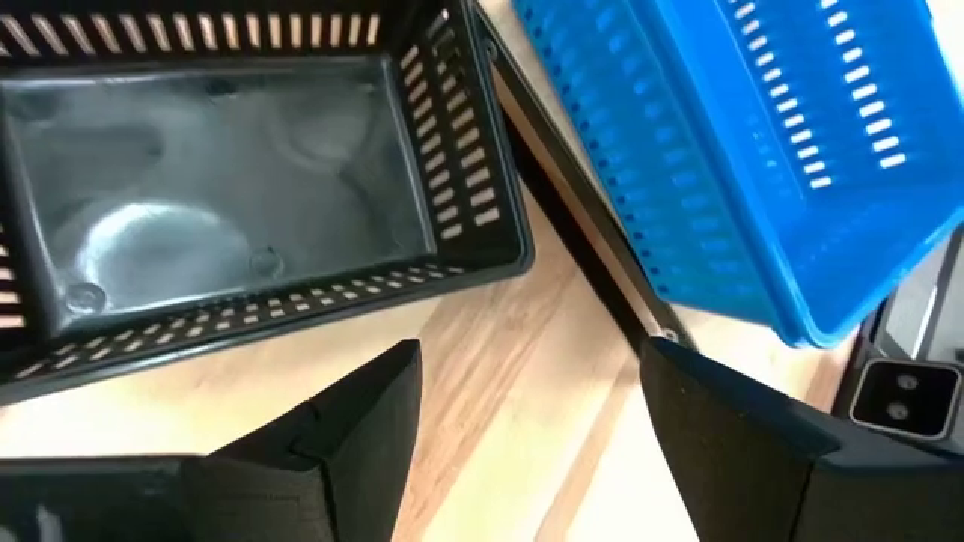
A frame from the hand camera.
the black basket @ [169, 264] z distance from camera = 15.9 centimeters
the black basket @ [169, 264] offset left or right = left: 11.5 centimeters
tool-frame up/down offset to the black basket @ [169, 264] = up: 0.5 centimeters
